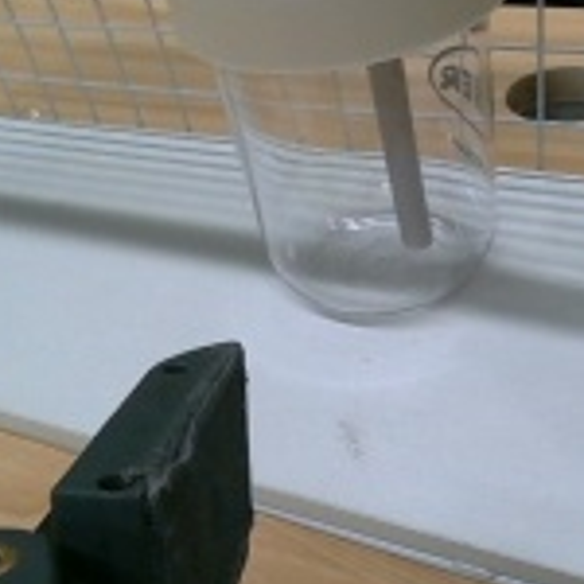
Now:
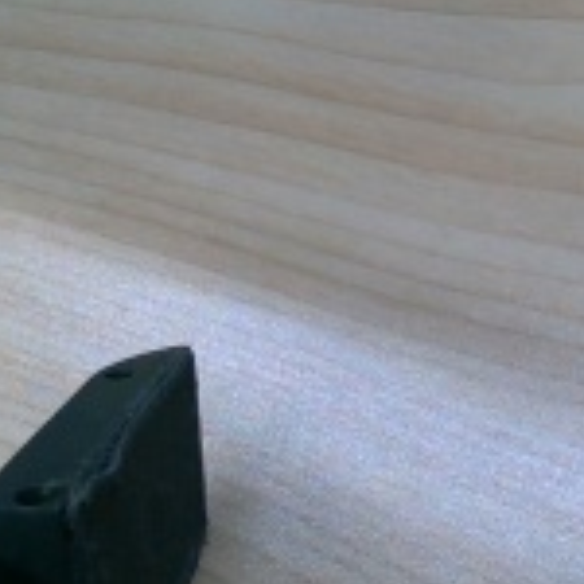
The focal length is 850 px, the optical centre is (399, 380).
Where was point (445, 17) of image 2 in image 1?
out of view
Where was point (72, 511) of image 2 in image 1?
on the gripper
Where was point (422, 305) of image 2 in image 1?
out of view
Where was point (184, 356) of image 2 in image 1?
on the gripper
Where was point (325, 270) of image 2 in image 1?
out of view
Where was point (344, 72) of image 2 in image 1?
out of view
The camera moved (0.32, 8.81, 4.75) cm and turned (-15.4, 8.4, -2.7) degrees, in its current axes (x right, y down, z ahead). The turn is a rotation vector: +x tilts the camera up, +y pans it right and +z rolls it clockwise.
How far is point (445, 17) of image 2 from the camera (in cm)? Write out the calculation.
Same point in image 1: out of view, so can't triangulate
Depth by eye ≈ 15.1 cm
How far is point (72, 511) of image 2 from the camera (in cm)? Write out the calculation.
Same point in image 1: it moves with the camera, so can't triangulate
Depth by eye ≈ 6.2 cm
